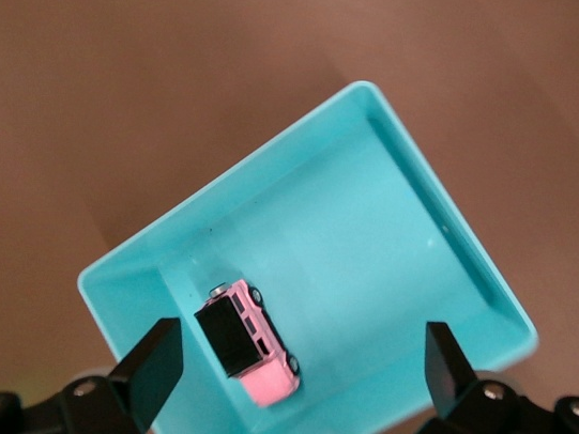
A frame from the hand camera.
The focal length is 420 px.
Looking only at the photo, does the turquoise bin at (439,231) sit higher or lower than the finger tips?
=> The turquoise bin at (439,231) is higher in the photo.
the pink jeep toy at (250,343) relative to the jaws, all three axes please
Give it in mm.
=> To get to the pink jeep toy at (250,343): 65 mm to the left, 120 mm down and 211 mm forward.
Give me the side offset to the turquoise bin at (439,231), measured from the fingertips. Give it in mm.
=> For the turquoise bin at (439,231): 114 mm to the right.
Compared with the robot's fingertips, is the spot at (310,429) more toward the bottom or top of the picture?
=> The spot at (310,429) is closer to the bottom edge than the robot's fingertips.
